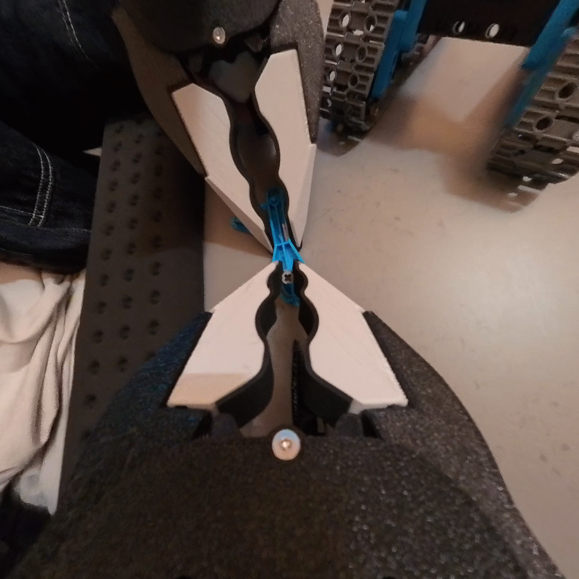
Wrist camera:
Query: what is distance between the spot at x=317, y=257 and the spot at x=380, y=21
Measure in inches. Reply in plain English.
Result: approx 5.2 in
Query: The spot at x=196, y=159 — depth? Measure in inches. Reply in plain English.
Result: Depth: 5.4 in.
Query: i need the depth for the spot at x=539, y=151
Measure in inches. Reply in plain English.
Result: The camera is 4.9 in from the spot at x=539, y=151.
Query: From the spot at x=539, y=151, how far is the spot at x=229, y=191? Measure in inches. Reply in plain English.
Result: That's roughly 6.5 in.
